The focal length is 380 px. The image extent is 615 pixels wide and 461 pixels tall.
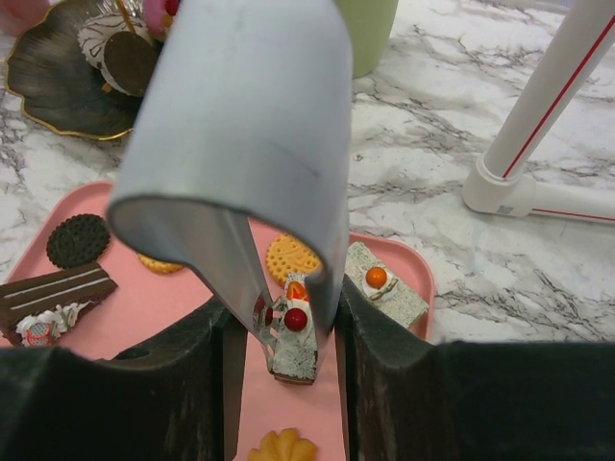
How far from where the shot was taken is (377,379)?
63 mm

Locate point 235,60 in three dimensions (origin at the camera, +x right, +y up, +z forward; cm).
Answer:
(-1.3, 3.1, 6.8)

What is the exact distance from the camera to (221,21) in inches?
2.76

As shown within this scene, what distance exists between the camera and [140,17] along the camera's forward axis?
15.29 inches

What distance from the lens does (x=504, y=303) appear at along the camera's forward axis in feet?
0.896

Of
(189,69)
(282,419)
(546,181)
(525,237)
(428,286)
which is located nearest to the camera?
(189,69)

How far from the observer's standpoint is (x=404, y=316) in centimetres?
23.1

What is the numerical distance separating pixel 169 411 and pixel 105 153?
0.350 meters

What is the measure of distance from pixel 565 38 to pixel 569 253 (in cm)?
17.4

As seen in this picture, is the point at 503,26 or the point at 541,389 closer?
the point at 541,389

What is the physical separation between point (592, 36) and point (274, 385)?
25.6cm

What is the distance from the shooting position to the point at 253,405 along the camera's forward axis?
24.3 centimetres

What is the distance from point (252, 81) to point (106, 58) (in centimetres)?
34.9

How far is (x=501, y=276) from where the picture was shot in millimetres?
283

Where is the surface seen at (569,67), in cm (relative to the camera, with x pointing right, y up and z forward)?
(12.9, 8.2, 18.5)

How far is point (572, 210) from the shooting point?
0.284 m

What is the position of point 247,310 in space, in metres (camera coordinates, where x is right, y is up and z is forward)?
(-0.019, -0.023, 0.114)

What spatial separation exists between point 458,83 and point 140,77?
1.037 feet

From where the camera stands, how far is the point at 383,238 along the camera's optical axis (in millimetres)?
301

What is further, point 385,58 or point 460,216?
point 385,58

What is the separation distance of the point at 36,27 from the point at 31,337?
0.335m

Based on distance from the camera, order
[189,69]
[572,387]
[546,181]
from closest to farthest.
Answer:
[572,387] < [189,69] < [546,181]

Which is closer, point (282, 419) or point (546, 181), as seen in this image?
point (282, 419)
